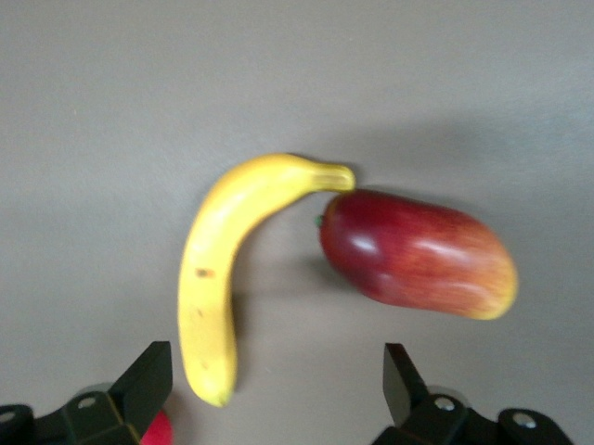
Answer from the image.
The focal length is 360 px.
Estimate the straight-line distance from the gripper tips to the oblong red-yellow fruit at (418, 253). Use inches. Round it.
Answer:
4 inches
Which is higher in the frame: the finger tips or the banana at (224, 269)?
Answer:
the banana at (224, 269)
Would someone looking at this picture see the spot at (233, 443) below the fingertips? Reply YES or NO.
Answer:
YES
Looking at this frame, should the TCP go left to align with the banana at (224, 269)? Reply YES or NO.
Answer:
YES
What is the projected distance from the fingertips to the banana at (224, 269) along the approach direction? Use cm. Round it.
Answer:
7 centimeters
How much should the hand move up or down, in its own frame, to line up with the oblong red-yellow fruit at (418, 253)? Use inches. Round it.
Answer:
up 2 inches
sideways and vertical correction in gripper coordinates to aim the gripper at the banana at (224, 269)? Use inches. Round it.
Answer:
left 2 inches, up 1 inch
